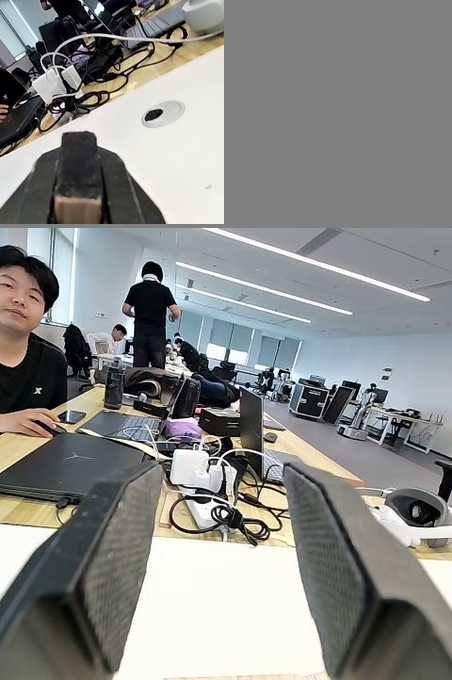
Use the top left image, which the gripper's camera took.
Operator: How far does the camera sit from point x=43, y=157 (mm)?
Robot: 77 mm
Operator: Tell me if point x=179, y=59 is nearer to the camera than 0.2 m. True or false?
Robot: False
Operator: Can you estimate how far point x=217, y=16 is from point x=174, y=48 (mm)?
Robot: 113 mm
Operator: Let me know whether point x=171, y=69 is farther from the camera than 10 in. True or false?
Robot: True
